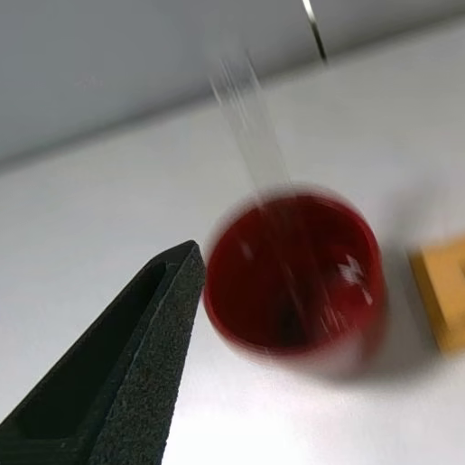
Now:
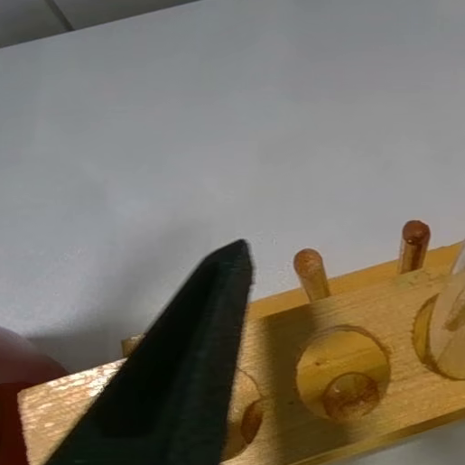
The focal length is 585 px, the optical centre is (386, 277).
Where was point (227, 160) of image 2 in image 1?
[455, 137]
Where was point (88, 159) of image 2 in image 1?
[362, 141]
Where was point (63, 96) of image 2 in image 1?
[339, 100]
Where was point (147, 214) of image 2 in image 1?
[405, 175]
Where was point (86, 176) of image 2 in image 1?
[361, 152]
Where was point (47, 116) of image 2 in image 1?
[330, 115]
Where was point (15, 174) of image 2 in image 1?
[315, 153]
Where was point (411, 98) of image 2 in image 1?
out of view
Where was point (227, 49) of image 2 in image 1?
[444, 63]
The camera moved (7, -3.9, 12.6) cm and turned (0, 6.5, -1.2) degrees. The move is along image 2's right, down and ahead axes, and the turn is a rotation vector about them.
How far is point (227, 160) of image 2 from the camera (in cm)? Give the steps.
Match in image 1: (455, 137)
Lens distortion: small
Without the rotation = (455, 137) rotated by (0, -6.5, 1.2) degrees = (391, 139)
Disparity in x = 391 - 227 = 164 px
Pixels from centre = 391 - 386 = 5 px
Depth = (focal length × move right - pixels from centre × move ahead) / disparity = (585 × 7 - 5 × 12.6) / 164 = (4095 - 63) / 164 = 4032 / 164 = 24.6 cm
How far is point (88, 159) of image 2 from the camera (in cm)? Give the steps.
Match in image 1: (362, 141)
Lens distortion: small
Without the rotation = (362, 141) rotated by (0, -6.5, 1.2) degrees = (298, 138)
Disparity in x = 298 - 88 = 210 px
Pixels from centre = 298 - 386 = -88 px
Depth = (focal length × move right - pixels from centre × move ahead) / disparity = (585 × 7 - (-88) × 12.6) / 210 = (4095 - (-1108.8)) / 210 = 5203.8 / 210 = 24.8 cm
